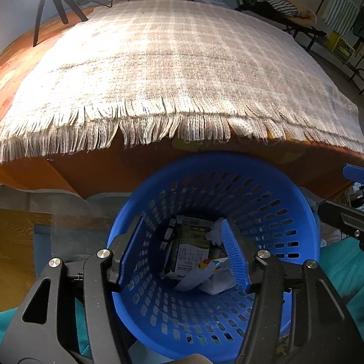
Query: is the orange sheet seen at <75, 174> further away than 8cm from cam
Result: yes
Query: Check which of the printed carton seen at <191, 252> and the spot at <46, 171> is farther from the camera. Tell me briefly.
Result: Probably the printed carton seen at <191, 252>.
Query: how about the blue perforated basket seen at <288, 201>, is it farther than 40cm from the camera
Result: no
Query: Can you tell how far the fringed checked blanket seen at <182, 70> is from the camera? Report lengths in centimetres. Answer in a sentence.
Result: That's 15.3cm.
